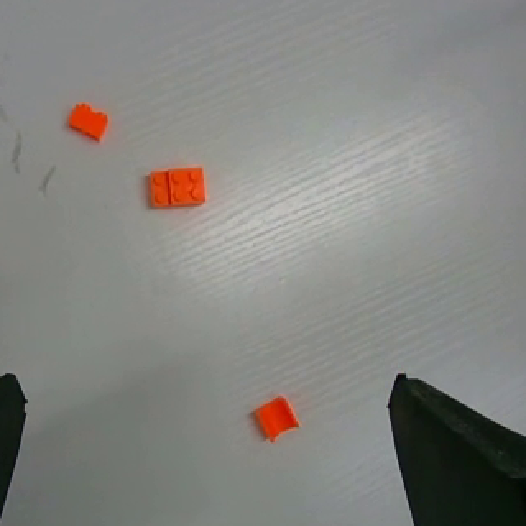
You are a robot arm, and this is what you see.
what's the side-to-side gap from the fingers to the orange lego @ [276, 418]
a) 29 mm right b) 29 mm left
a
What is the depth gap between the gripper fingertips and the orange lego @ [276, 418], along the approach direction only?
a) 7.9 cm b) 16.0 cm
a
